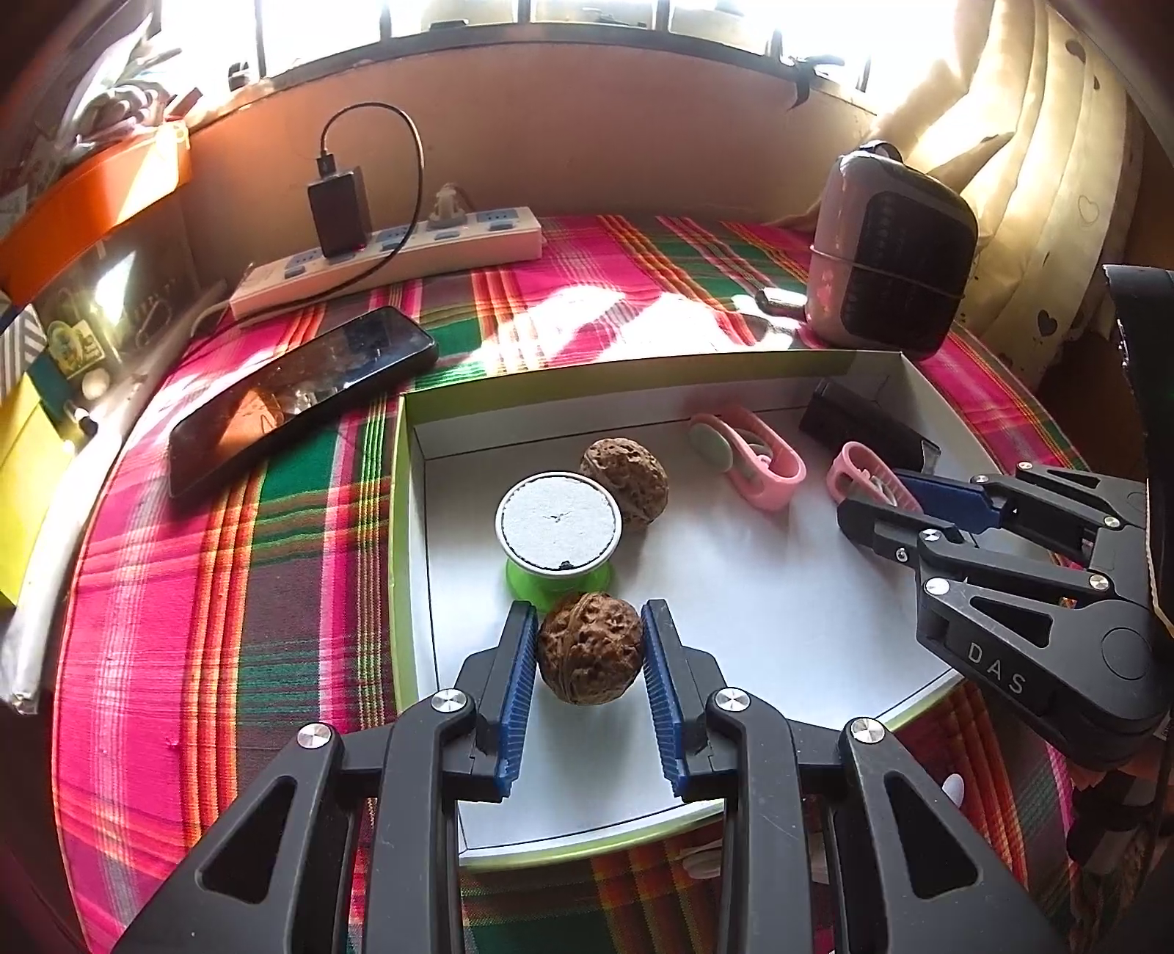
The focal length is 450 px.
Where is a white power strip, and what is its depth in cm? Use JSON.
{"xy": [477, 245], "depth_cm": 28.5}
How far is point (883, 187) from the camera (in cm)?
16.4
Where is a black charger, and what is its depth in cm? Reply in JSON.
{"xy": [338, 210], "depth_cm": 24.6}
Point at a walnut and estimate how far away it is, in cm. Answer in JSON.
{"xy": [624, 479], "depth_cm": 14.0}
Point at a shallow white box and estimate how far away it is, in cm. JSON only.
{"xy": [771, 588], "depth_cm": 14.6}
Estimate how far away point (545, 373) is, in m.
0.16
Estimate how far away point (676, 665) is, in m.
0.09
